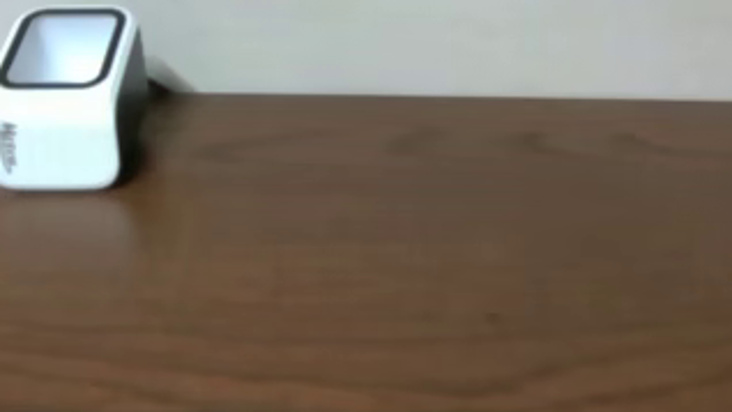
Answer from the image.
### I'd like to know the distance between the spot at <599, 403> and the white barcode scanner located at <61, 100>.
That's roughly 13.8 in.

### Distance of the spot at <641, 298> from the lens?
Approximately 15.1 in.

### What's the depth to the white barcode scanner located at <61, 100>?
18.0 in, roughly.

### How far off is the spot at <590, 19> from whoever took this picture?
Somewhere near 22.4 in.

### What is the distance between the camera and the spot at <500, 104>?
Somewhere near 23.3 in.

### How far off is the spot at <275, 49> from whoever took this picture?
I'd say 23.4 in.

